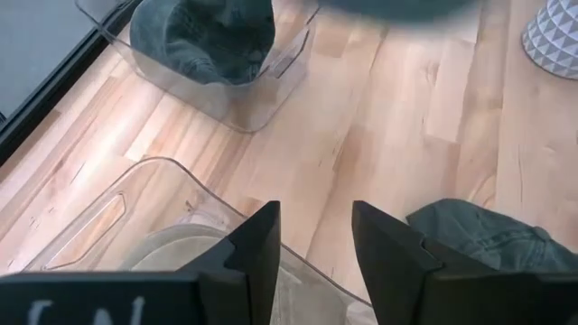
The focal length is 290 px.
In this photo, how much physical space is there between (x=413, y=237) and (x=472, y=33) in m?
0.510

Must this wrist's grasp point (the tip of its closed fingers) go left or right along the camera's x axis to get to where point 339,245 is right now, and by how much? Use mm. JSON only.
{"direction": "right", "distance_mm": 42}

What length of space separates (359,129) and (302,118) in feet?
0.246

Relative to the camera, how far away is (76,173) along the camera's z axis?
1.124 ft

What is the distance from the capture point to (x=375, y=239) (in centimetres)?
8.2

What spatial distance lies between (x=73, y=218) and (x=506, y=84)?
0.582 metres

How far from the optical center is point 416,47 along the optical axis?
44.0 cm

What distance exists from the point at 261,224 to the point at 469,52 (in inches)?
19.14

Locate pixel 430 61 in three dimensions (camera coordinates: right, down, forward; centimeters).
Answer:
(20.5, -15.4, 42.9)

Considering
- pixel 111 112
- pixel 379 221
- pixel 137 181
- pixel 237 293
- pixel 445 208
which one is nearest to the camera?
pixel 237 293

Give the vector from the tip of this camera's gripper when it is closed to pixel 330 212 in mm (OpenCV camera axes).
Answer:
(35, 34, 221)

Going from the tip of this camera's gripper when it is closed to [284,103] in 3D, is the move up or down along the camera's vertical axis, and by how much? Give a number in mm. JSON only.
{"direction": "up", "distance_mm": 103}

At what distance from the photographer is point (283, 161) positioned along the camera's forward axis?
357mm

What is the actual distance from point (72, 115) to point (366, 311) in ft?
1.406

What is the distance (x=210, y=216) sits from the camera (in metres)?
0.325

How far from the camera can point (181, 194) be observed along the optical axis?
1.096ft

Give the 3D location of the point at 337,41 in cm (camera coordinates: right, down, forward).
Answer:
(7.0, -19.0, 44.4)

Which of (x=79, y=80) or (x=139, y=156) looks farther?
(x=79, y=80)

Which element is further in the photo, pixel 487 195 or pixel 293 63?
pixel 293 63

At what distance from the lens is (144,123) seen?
1.233ft

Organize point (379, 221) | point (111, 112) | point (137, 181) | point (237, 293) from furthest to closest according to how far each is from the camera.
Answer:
1. point (111, 112)
2. point (137, 181)
3. point (379, 221)
4. point (237, 293)

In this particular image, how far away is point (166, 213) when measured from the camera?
1.066ft

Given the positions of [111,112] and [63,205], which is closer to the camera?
[63,205]

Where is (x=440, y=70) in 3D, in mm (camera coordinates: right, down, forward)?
(217, -138, 422)

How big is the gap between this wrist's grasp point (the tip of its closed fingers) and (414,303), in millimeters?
50

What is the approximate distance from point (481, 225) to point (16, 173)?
1.701 feet

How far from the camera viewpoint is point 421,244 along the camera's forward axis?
0.229 feet
